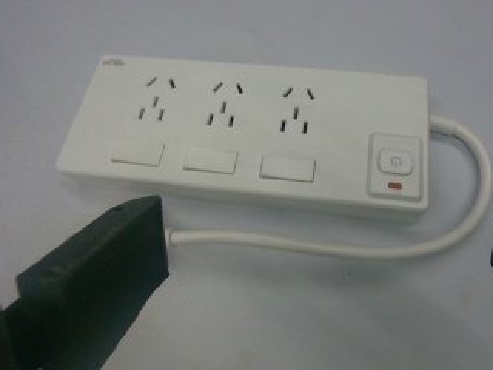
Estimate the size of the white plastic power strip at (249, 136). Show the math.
Real size ≈ 20.8 cm
Edge pixels: (74, 123), (428, 151)
Size in pixels = √((428 - 74)² + (151 - 123)²) = 355 px
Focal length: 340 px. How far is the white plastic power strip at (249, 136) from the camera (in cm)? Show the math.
Depth = focal length · real size / size in pixels = 340 · 20.8 / 355 = 19.9 cm
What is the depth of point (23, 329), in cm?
5.6
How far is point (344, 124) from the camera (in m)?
0.189
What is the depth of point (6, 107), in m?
0.240
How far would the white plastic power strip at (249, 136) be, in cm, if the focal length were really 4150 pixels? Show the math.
Depth = focal length · real size / size in pixels = 4150 · 20.8 / 355 = 243.2 cm
